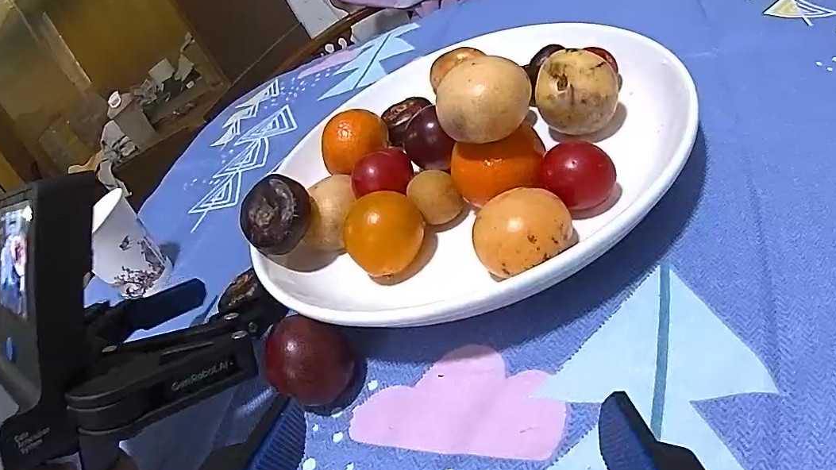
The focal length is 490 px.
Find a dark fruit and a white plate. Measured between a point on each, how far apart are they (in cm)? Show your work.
Dark fruit: pixel (276, 206), depth ≈ 23.5 cm
White plate: pixel (651, 141), depth ≈ 22.0 cm
Gap in the image plane ≈ 18.9 cm
Depth gap = 23.5 - 22.0 = 1.5 cm
Total distance = sqrt(gap in the image plane^2 + depth gap^2) = sqrt(18.9^2 + 1.5^2) = 19.0 cm
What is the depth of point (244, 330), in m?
0.215
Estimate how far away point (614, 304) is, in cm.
18.5
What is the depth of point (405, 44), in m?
0.473
